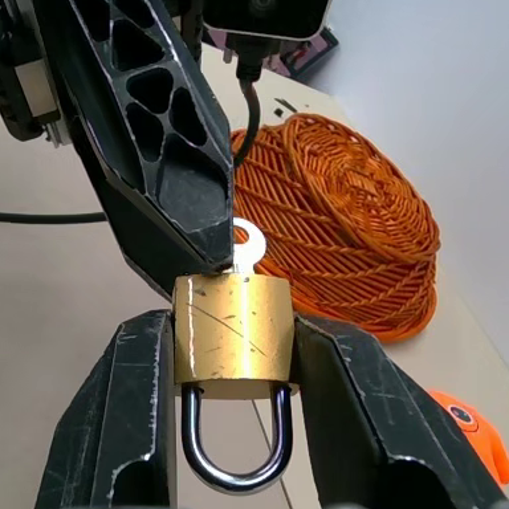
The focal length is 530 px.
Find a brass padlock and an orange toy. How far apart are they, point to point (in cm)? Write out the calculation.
Brass padlock: pixel (232, 316), depth: about 10.3 cm
Orange toy: pixel (485, 439), depth: about 40.7 cm
Difference in the image plane: about 24.3 cm
Depth difference = 40.7 - 10.3 = 30.4 cm
Total distance = sqrt(difference in the image plane^2 + depth difference^2) = sqrt(24.3^2 + 30.4^2) = 38.9 cm
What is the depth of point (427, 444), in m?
0.065
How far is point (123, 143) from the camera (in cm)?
10.2
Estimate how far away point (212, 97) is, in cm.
10.6
